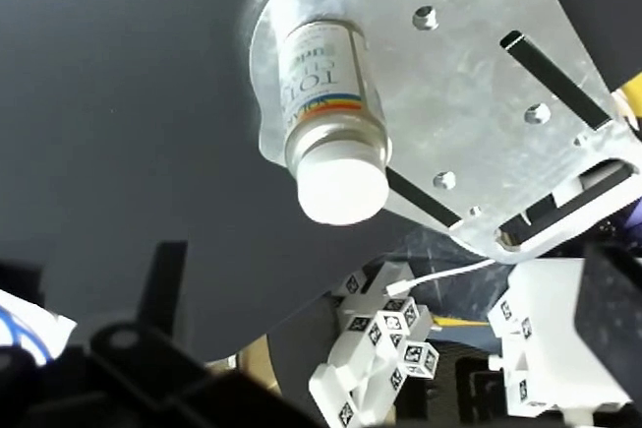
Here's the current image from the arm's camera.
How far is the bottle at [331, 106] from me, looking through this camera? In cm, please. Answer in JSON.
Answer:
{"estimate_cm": 32.7}
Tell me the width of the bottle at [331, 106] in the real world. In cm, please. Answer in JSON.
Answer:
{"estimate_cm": 4.5}
